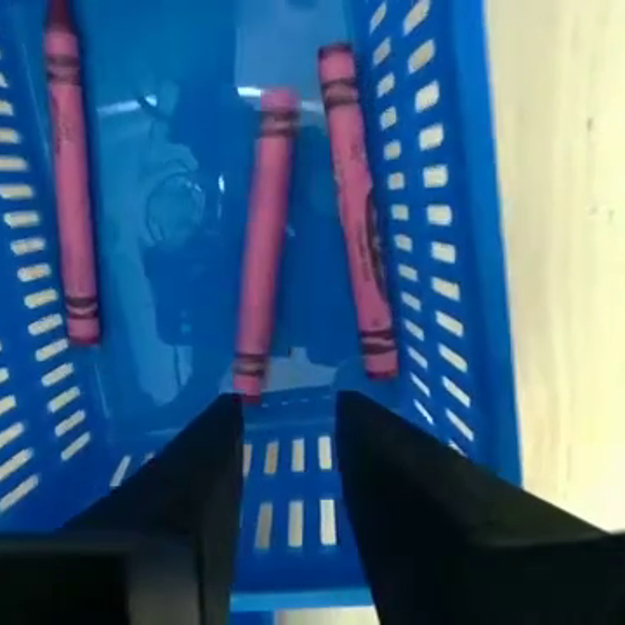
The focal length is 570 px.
Which object is farther from the gripper's fingertips in 3D space, the blue basket @ (44, 415) or the red crayon @ (63, 51)?

The red crayon.

Which horizontal direction does the pink crayon @ (337, 59) take toward the red crayon @ (63, 51) in this image, right or left?

Left.

Direction in the image for moving the pink crayon @ (337, 59) to the blue basket @ (44, 415)? Answer up or down.

Down.

Is a 9 centimetres forward movement of the gripper going to undershoot the pink crayon @ (337, 59) with the fingertips? Answer yes or no.

No.

